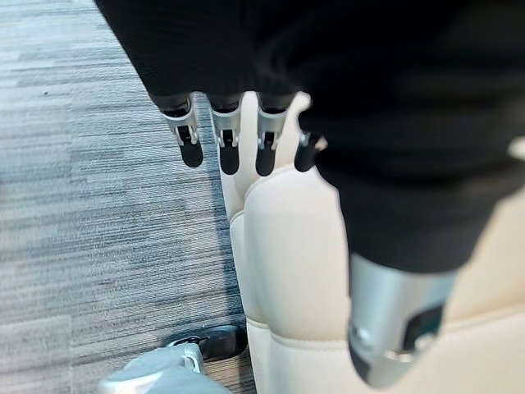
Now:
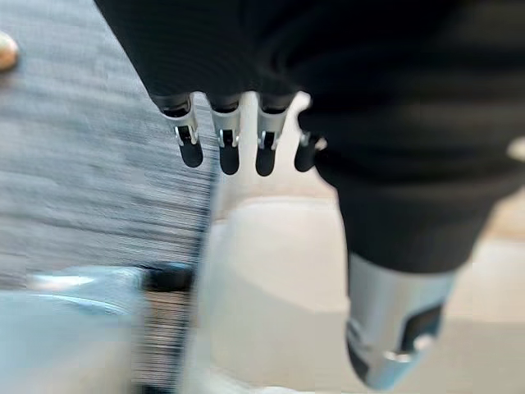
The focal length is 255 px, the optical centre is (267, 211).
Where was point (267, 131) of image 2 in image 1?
on the gripper
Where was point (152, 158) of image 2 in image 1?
[164, 263]
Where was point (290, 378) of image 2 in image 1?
out of view
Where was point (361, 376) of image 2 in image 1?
on the gripper
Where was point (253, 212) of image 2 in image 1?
[312, 366]
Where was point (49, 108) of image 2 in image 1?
[47, 253]
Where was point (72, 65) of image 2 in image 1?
[54, 199]
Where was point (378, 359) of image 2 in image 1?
on the gripper
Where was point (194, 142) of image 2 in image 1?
on the gripper
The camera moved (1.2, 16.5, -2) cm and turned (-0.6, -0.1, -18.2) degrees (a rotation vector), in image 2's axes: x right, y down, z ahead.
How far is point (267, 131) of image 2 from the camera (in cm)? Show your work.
Same point in image 1: it moves with the camera, so can't triangulate
Depth by eye ~ 16.1 cm
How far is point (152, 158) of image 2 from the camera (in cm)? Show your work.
Same point in image 1: (164, 263)
Lens distortion: small
Corrected for the turn = (164, 263) rotated by (0.6, 0.1, 18.2) degrees = (154, 226)
Parallax in y = 226 - 158 = 68 px
Pixels from centre = 226 - 211 = 15 px
Depth = (focal length * move down - pixels from centre * move ahead) / parallax = (255 * 16.5 - 15 * (-2)) / 68 = (4207.5 - (-30)) / 68 = 4237.5 / 68 = 62.3 cm
